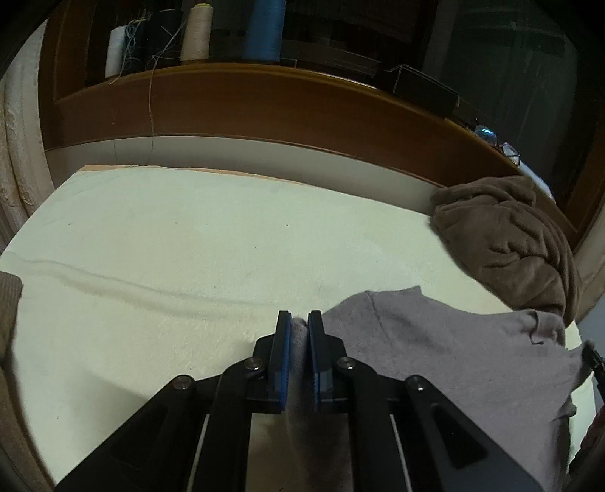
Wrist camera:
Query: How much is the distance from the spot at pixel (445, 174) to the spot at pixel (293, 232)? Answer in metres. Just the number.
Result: 0.267
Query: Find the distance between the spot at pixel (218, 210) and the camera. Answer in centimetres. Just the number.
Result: 24.3
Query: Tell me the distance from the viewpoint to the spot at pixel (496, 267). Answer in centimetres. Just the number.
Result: 22.5
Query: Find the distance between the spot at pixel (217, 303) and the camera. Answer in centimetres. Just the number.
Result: 16.3
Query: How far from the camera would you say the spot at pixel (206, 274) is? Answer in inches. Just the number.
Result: 7.1
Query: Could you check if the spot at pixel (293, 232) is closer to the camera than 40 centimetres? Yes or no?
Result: Yes.
